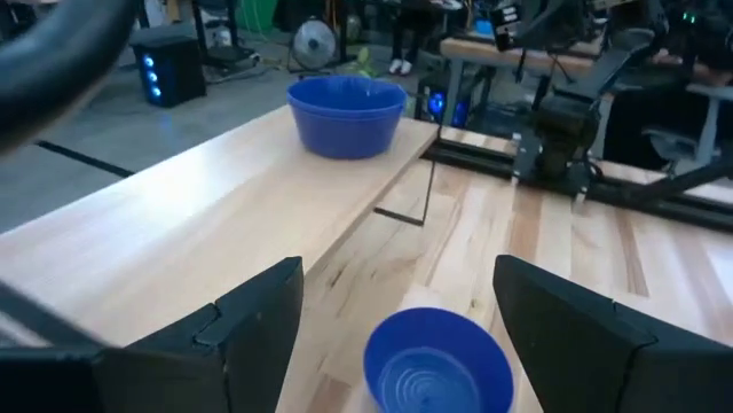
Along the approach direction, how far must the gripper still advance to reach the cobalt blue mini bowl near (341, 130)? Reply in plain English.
Something like 25.3 centimetres.

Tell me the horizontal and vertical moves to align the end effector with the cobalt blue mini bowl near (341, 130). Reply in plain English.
3.6 centimetres left and 0.8 centimetres up in the gripper's own frame.

